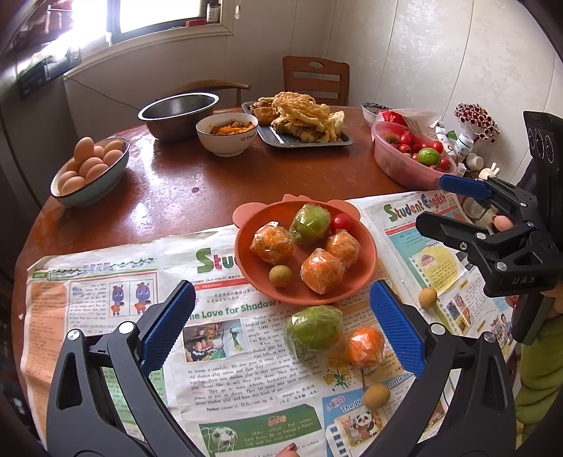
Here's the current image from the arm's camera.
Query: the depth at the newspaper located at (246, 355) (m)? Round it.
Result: 0.17 metres, roughly.
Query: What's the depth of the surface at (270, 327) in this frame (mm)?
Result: It's about 189 millimetres away.
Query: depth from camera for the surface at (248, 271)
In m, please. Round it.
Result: Somewhere near 0.20 metres.
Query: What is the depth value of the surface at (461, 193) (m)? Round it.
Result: Depth: 0.17 metres.
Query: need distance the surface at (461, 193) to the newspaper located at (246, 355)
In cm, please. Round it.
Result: Around 26 centimetres.
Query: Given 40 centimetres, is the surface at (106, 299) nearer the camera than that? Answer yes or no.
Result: yes
